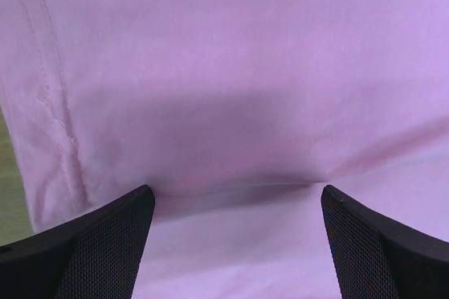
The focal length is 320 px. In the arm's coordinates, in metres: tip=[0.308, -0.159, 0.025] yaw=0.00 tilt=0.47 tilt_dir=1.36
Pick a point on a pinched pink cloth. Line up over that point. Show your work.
Pinched pink cloth: at (233, 84)
Where the gripper would land: (233, 183)
Gap right in the picture ~ 0.001 m
Gap up in the picture ~ 0.049 m
Picture right, in the arm's axes = (cos(yaw), sin(yaw)) = (cos(0.00), sin(0.00)) = (1.000, 0.000)
Picture up, in the arm's axes = (-sin(yaw), cos(yaw)) = (0.000, 1.000)
Move = gap right * picture right + gap up * picture up = 0.001 * (1.000, 0.000) + 0.049 * (0.000, 1.000) = (0.001, 0.049) m
Target = tip + move = (0.308, -0.159) + (0.001, 0.049) = (0.309, -0.110) m
Length of the move = sqrt(0.001**2 + 0.049**2) = 0.049 m
Already lined up (within 0.02 m)? 0.049 >= 0.02, so no
